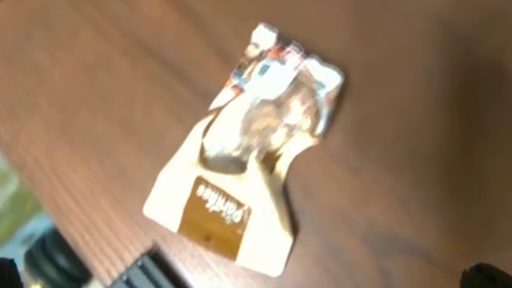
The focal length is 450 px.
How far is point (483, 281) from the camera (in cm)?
8.6
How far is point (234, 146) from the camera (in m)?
0.453
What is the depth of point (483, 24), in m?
0.462
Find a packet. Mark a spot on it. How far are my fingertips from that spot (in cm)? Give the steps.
Where the fingertips would meet: pixel (238, 285), depth ≈ 9.5 cm
Packet: pixel (216, 198), depth ≈ 42.6 cm
Ahead = object depth − fingertip depth = 42.6 − 9.5 = 33.1 cm
Right of the fingertips ≈ -2.4 cm
Down from the fingertips ≈ 3.3 cm
Total distance = √(ahead² + right² + down²) = √(33.1² + (-2.4)² + 3.3²) = 33.4 cm
